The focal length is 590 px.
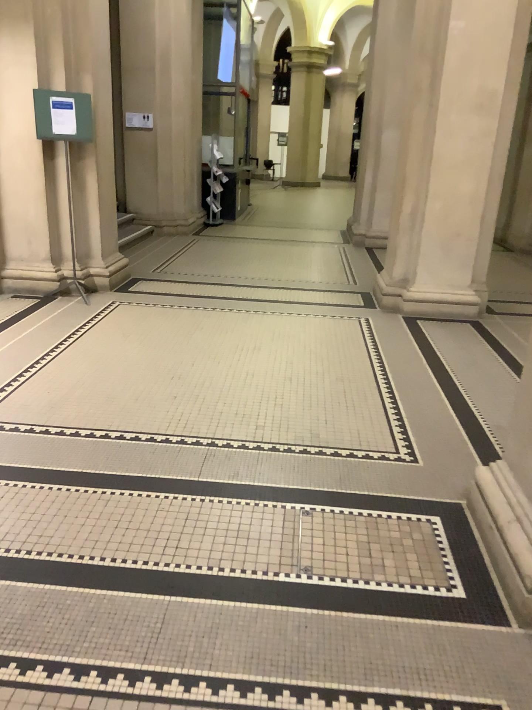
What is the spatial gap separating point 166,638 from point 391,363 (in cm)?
279

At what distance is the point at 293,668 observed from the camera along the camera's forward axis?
5.88ft

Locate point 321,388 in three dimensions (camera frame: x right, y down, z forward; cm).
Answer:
(36, 26, 375)

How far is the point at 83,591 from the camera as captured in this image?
1.98 m

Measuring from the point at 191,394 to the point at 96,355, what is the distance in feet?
3.01

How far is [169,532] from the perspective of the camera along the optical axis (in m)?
2.32

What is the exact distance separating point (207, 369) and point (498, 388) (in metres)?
1.95

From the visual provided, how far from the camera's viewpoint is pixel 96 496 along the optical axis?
2.53m

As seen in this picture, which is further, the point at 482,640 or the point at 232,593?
the point at 232,593

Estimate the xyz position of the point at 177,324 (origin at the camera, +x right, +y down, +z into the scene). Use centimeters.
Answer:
(-72, -19, 483)

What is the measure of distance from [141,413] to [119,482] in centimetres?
71

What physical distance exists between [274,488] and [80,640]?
110 cm

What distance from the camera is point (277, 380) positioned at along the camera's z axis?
12.6ft

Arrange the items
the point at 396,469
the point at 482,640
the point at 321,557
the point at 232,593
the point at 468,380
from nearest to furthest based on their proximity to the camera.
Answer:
the point at 482,640 < the point at 232,593 < the point at 321,557 < the point at 396,469 < the point at 468,380

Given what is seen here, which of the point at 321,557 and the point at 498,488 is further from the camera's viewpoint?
the point at 498,488

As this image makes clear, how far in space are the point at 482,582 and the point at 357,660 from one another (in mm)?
598

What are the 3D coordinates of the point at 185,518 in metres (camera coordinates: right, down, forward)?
(-0.33, 0.71, 2.42)

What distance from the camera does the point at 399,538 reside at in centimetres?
235

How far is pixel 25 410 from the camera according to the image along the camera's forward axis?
3.26m

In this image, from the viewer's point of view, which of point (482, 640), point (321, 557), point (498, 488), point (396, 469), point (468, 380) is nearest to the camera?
point (482, 640)

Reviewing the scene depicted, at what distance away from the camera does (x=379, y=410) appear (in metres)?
3.48

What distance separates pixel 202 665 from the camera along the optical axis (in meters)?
1.77
